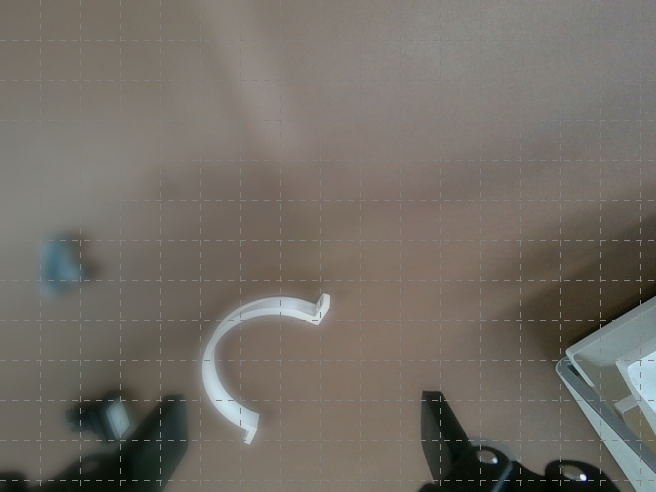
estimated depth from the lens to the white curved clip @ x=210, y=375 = 43.1 cm
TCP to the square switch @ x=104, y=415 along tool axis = 24.4 cm
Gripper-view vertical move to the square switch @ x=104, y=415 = down
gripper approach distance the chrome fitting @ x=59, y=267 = 22.0 cm
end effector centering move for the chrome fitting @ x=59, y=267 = left 25.3 cm / up 2.7 cm
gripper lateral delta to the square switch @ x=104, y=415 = left 23.2 cm
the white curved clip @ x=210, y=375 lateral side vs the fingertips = left
